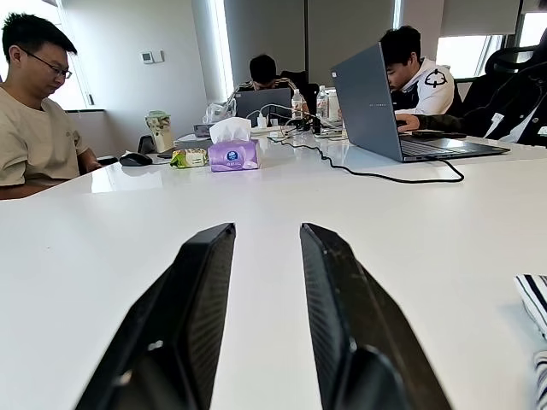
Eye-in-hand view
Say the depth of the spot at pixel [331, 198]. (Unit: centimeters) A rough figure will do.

Somewhere near 40 centimeters.

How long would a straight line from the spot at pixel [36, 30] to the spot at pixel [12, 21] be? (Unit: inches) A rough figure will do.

Just about 3 inches.

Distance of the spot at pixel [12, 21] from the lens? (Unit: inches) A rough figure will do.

It's about 32 inches away.

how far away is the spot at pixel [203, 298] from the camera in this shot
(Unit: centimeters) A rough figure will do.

6 centimeters.

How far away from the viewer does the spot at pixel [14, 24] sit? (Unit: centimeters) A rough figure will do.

Somewhere near 81 centimeters.

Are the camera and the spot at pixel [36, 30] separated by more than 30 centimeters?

yes

